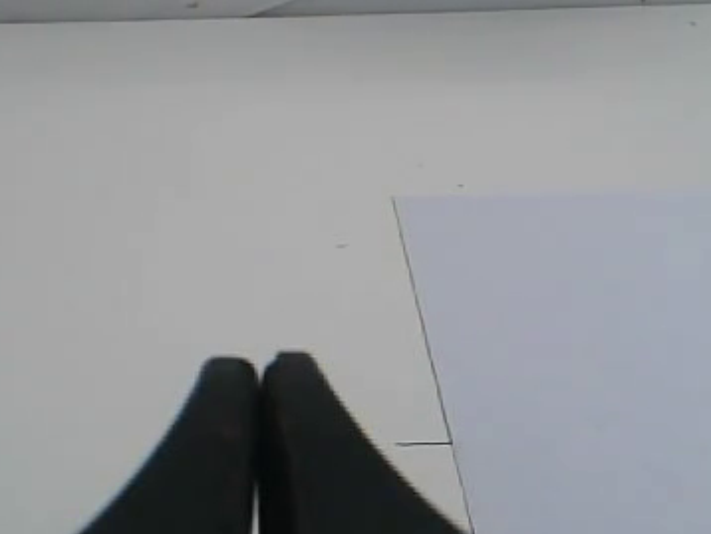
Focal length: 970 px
can u tell if the paper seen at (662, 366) is left or right of gripper
=> The paper? right.
In the direction the gripper is pointing, how far off is the paper (metres)?
=> 0.243 metres more.
